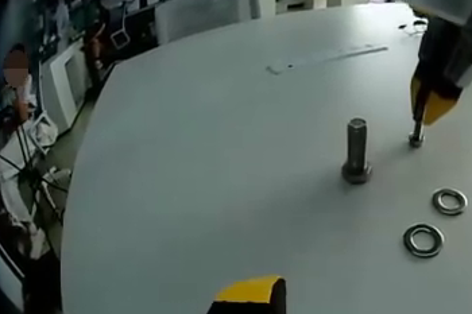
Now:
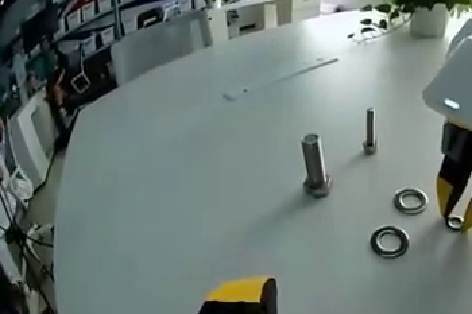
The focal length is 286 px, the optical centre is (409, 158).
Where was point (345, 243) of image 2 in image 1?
[378, 235]
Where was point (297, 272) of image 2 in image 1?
[322, 259]
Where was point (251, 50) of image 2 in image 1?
[297, 28]
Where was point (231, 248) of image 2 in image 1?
[257, 223]
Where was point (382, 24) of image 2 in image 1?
hidden
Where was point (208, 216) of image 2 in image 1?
[237, 186]
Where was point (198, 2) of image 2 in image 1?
out of view
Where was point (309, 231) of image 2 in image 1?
[342, 217]
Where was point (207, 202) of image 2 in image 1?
[238, 173]
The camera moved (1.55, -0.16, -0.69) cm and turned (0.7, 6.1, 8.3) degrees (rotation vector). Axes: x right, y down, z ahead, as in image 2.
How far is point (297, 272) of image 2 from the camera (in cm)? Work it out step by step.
Same point in image 1: (322, 259)
Lens distortion: too large to triangulate
Depth: about 22.1 cm
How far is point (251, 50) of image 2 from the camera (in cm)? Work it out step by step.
Same point in image 1: (297, 28)
Lens distortion: too large to triangulate
Depth: about 75.8 cm
